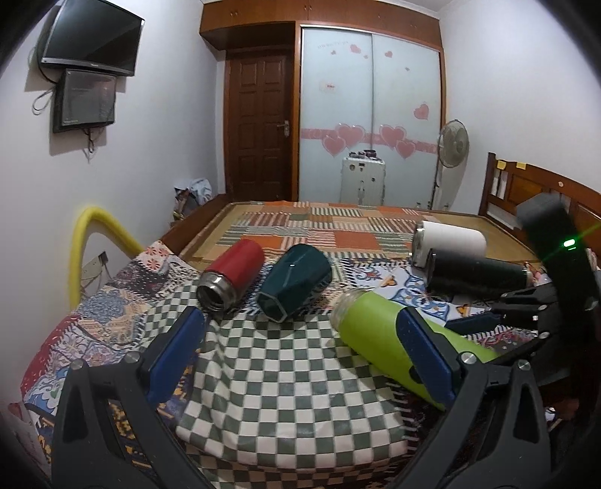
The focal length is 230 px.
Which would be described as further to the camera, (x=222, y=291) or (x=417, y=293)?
(x=417, y=293)

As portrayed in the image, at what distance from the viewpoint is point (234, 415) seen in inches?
5.70

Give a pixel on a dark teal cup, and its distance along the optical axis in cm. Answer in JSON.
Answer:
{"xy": [293, 286], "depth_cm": 24.8}

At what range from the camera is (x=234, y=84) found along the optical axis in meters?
2.27

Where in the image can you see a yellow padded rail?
[76, 257]

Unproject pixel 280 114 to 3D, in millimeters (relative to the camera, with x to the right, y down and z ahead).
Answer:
(-251, -1515, 2438)

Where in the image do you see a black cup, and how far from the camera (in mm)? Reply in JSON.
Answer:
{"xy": [477, 275], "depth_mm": 266}

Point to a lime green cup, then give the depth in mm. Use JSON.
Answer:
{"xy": [380, 335], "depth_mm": 182}

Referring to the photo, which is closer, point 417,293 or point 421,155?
point 417,293

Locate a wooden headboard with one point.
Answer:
[533, 189]

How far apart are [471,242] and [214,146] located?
9.421ft

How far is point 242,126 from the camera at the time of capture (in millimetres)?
2508

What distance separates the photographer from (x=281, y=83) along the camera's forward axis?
2.27 meters

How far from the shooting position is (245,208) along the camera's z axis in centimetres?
130.2

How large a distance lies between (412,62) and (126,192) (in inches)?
106.57

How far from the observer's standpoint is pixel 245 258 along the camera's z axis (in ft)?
1.01

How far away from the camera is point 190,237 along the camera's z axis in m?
0.88

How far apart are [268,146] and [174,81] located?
1415mm

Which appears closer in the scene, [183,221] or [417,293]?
[417,293]

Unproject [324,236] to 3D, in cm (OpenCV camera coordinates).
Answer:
(9.9, -2.7, 97.4)

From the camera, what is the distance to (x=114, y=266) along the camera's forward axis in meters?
1.01

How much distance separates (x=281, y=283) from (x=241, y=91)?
2.88 meters

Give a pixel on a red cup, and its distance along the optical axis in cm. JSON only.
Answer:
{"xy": [233, 275], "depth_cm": 27.0}
